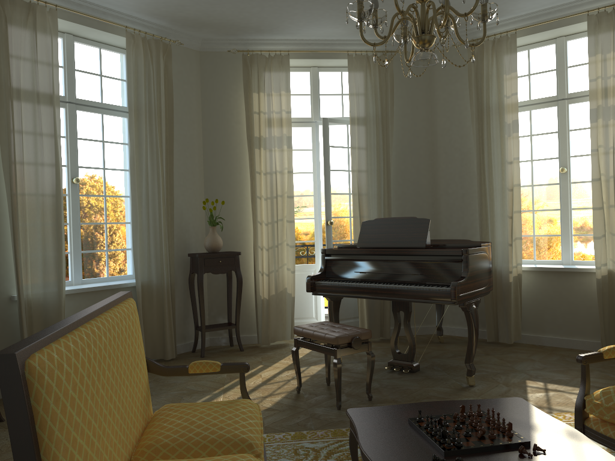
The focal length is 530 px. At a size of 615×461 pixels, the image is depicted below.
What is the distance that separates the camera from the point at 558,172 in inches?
236

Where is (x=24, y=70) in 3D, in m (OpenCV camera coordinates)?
(-2.44, -1.38, 4.60)

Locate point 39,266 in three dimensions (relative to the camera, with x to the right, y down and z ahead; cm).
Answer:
(-234, 32, 464)

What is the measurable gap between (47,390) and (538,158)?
5915 mm

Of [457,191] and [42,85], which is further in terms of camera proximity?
[457,191]

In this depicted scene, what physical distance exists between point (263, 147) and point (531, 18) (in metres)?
3.25

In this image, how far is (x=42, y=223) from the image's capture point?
183 inches

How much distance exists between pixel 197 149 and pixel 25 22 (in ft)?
7.17

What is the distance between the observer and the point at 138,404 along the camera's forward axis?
2.24 m

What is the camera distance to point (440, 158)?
6.53 metres

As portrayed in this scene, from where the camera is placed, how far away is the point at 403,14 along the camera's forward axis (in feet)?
7.83

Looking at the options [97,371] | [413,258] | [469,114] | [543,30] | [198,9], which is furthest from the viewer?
[469,114]

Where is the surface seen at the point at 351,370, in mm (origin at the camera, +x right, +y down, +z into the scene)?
(413, 1329, 5046)

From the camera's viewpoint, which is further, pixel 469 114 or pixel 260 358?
pixel 469 114

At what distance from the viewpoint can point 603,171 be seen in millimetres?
5327

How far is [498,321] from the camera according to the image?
595 cm

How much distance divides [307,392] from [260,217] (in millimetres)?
2361

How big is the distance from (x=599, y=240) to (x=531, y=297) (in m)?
0.97

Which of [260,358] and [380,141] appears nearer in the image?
[260,358]

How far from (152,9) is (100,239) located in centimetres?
241

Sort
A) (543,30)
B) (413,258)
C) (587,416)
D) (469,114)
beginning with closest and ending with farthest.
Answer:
(587,416) < (413,258) < (543,30) < (469,114)

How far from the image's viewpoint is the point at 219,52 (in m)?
6.32

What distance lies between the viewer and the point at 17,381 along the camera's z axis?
4.27 ft
